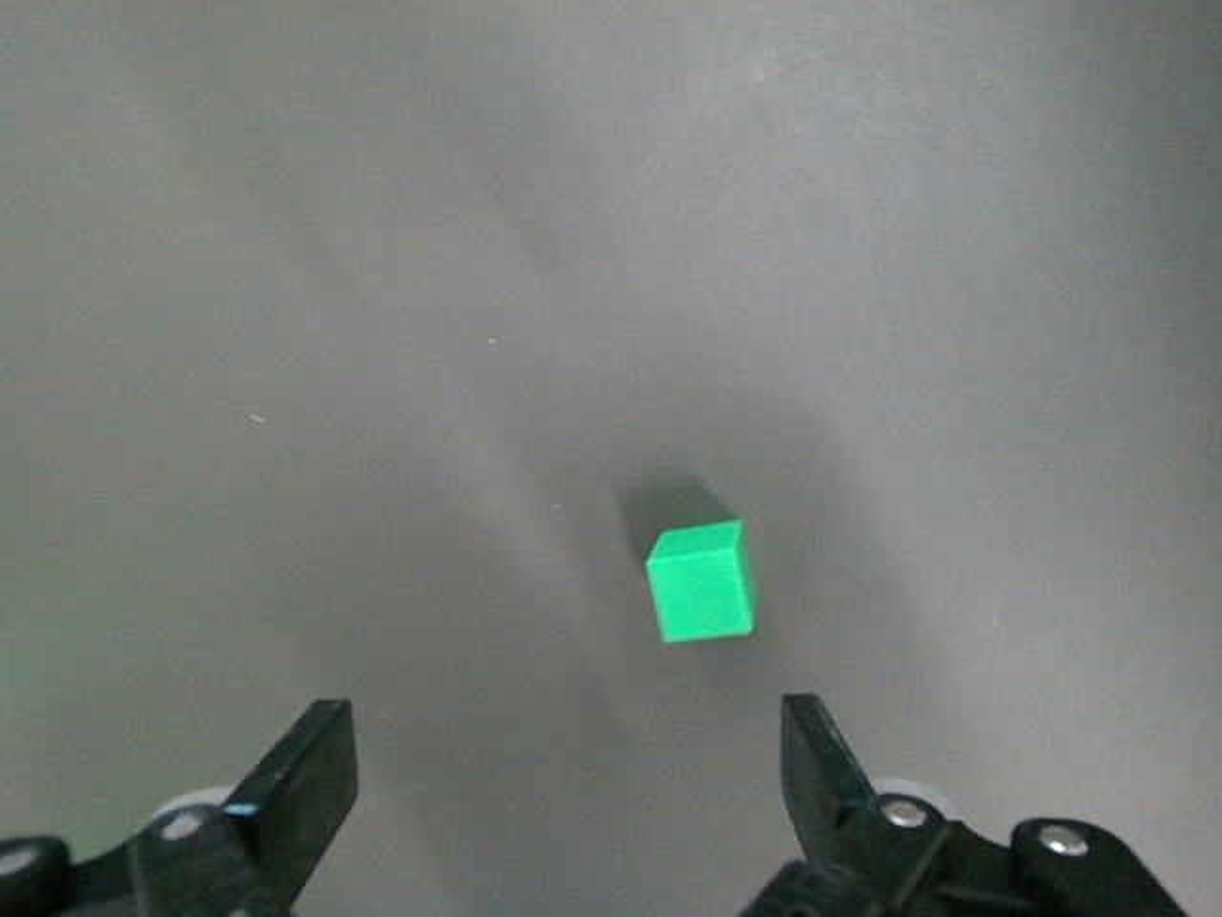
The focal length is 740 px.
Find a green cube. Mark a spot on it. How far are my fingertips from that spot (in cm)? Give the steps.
Where the fingertips would meet: at (570, 746), depth: about 16.4 cm
Green cube: at (701, 583), depth: about 28.3 cm
Forward = object depth - fingertip depth = 28.3 - 16.4 = 11.9 cm
Right of the fingertips: about 4.3 cm
Down from the fingertips: about -1.8 cm
Total distance = sqrt(forward^2 + right^2 + down^2) = sqrt(11.9^2 + 4.3^2 + (-1.8)^2) = 12.8 cm
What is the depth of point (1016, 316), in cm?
26.9
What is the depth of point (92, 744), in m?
0.418
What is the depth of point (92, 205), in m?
0.339
